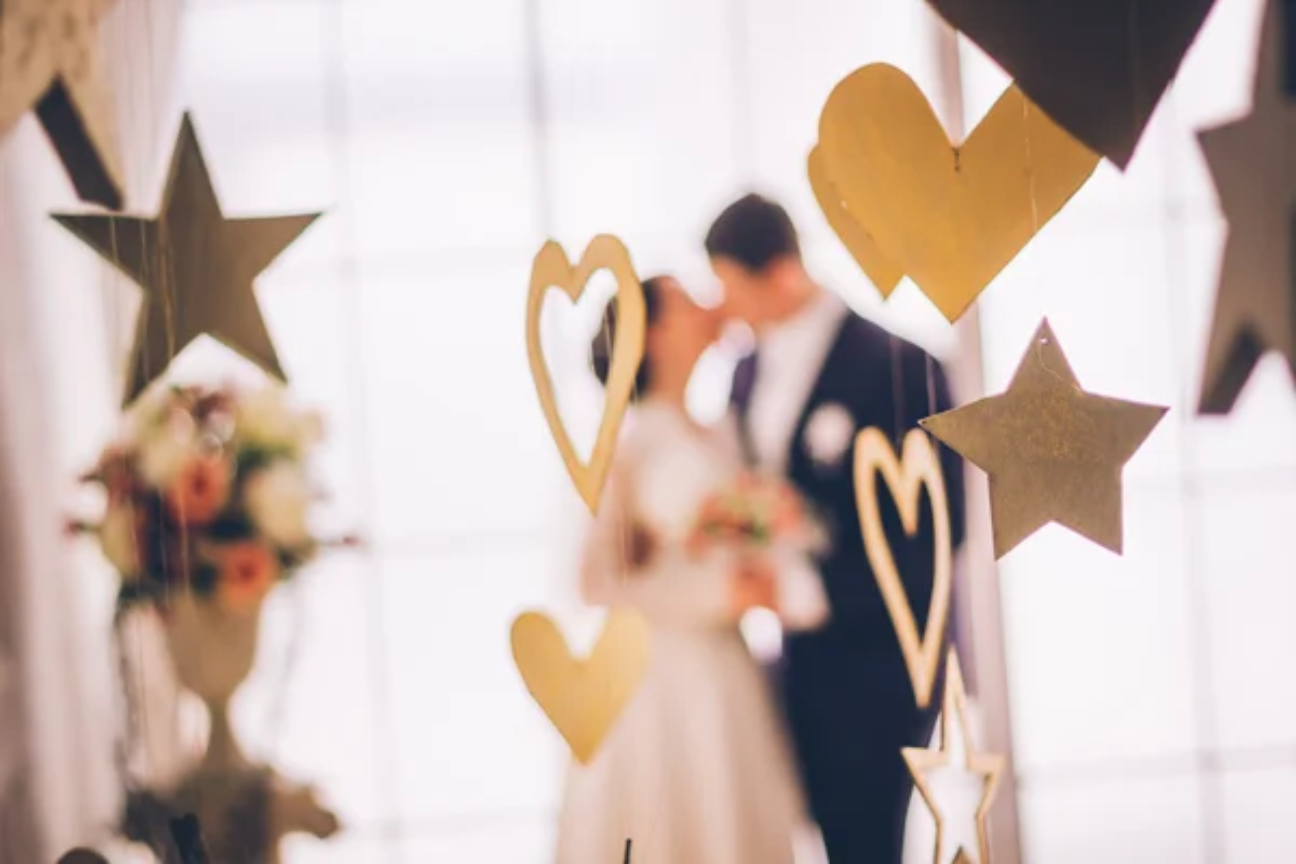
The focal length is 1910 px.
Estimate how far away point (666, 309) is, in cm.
126.0
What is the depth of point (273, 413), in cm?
115.7
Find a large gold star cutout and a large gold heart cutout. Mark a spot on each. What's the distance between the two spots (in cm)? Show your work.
Large gold star cutout: at (191, 268), depth ≈ 95.7 cm
Large gold heart cutout: at (882, 554), depth ≈ 98.9 cm
Difference in the image plane ≈ 37.8 cm
Depth difference = 98.9 − 95.7 = 3.2 cm
Distance = √(difference in the image plane² + depth difference²) = √(37.8² + 3.2²) = 37.9 cm
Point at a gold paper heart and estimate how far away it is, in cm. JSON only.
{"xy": [621, 353], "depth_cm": 93.7}
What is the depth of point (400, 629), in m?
1.407
